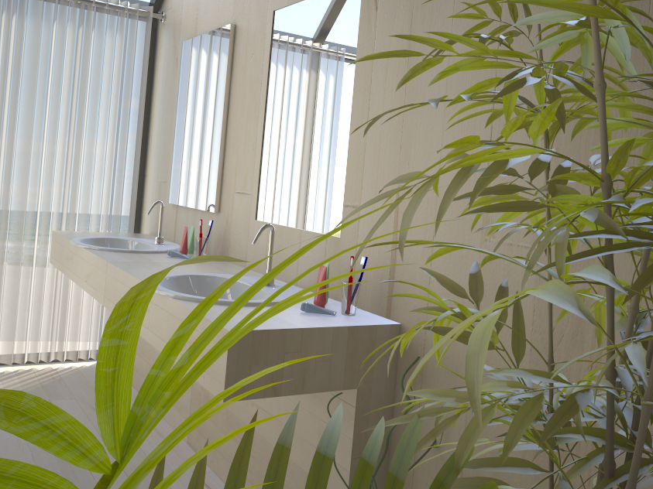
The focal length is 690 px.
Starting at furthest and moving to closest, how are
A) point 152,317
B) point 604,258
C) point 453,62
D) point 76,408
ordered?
point 76,408 > point 152,317 > point 453,62 > point 604,258

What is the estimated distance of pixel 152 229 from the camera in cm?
398

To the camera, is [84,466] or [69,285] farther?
[69,285]

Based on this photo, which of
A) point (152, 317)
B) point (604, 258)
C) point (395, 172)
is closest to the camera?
point (604, 258)

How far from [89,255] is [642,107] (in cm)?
256

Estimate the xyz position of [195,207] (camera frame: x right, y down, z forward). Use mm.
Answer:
(-637, -180, 3341)

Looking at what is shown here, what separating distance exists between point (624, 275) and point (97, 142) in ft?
10.6

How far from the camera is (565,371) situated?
58.9 inches

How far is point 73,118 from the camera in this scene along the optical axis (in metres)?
3.82

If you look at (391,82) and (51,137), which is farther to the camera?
(51,137)

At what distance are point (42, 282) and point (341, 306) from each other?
230 cm

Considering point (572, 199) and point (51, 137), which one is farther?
point (51, 137)

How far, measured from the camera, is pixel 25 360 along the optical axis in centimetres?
386

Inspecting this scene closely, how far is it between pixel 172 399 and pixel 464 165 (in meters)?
0.43

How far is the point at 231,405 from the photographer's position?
8.62 ft

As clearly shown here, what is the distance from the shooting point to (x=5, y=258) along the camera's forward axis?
145 inches

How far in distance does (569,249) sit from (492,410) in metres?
0.24

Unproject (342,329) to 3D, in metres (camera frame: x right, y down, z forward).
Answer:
(0.04, 0.23, 1.88)

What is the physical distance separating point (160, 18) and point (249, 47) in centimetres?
130

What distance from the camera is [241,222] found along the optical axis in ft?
9.64

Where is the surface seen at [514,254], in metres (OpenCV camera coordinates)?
(0.45, 0.02, 1.62)

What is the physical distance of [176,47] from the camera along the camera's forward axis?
148 inches

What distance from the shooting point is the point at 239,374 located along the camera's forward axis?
1.73m
